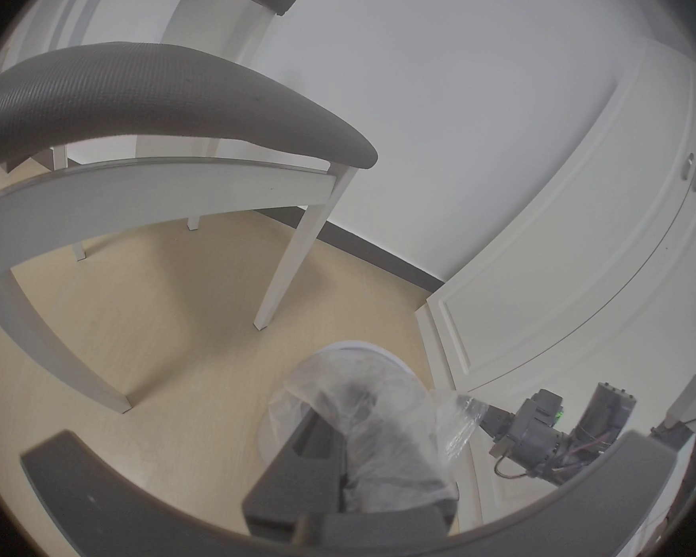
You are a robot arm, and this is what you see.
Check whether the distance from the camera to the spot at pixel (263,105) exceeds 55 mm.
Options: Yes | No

Yes

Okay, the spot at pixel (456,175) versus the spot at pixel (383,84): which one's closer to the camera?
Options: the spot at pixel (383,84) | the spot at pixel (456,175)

the spot at pixel (383,84)

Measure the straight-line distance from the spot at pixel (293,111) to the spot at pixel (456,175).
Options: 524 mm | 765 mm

765 mm

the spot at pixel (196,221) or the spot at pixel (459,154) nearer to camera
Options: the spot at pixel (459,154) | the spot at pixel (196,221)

the spot at pixel (196,221)

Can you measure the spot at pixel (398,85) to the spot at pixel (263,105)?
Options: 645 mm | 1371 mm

645 mm

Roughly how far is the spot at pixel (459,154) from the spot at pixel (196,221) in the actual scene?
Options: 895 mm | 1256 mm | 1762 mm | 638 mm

895 mm

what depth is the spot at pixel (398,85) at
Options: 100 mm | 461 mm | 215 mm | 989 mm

461 mm

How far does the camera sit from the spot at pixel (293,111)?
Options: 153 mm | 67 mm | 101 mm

101 mm

